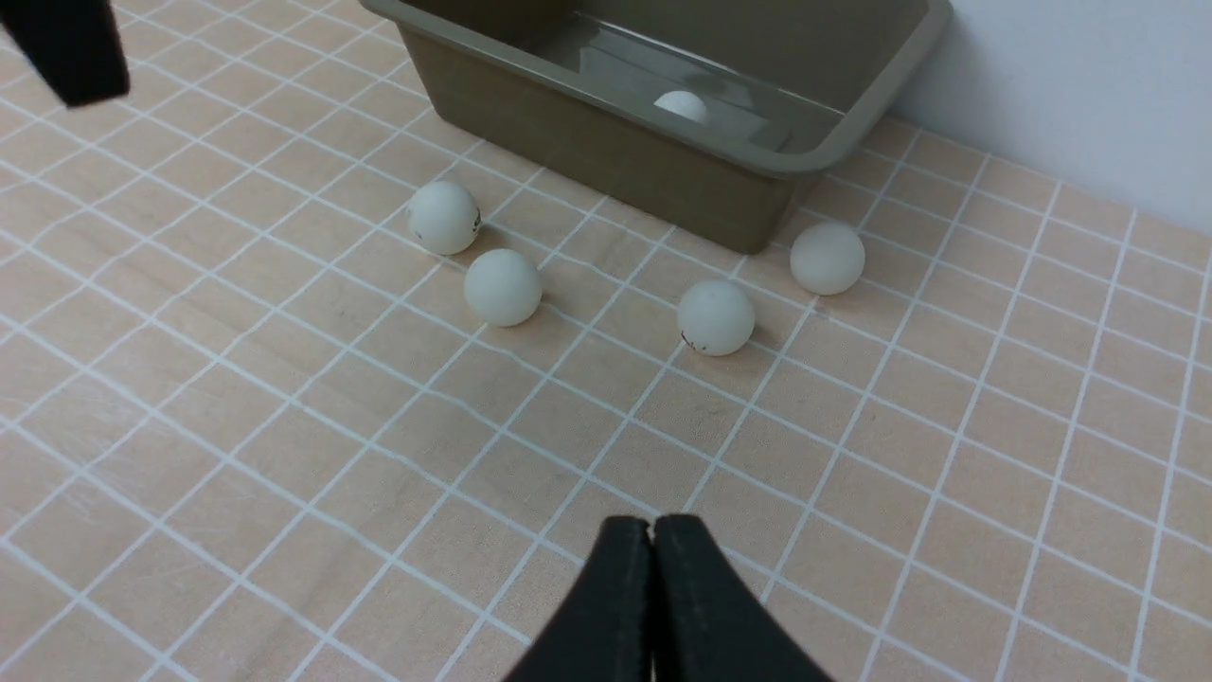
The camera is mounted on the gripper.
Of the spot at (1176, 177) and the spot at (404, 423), the spot at (1176, 177) is higher.
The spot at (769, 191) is 6 centimeters above the work surface.
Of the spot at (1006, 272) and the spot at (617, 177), the spot at (617, 177) is higher.
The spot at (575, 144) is 4 centimeters above the work surface.
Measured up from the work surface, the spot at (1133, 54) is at 9 centimeters.
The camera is 34 centimeters above the work surface.
